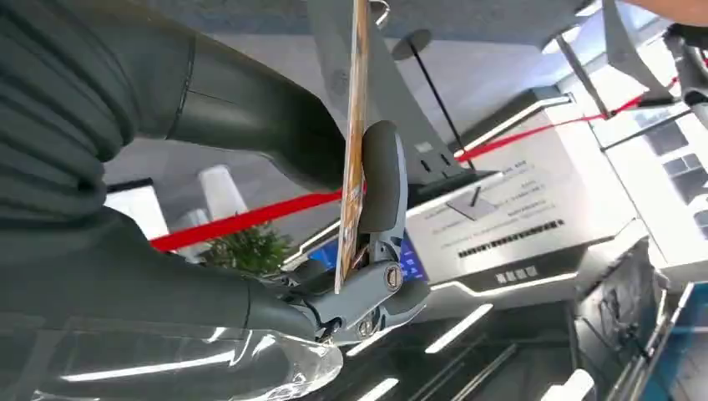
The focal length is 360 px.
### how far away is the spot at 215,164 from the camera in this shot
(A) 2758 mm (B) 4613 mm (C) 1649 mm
(A)

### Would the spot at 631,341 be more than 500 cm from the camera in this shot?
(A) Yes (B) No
(B)

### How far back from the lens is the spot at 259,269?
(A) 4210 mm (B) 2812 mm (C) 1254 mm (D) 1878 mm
(B)

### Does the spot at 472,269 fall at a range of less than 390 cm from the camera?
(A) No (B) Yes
(A)

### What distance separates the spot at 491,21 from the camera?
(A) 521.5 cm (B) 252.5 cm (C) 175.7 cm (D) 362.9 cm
(B)

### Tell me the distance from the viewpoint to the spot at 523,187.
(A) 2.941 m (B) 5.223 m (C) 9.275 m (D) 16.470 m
(B)

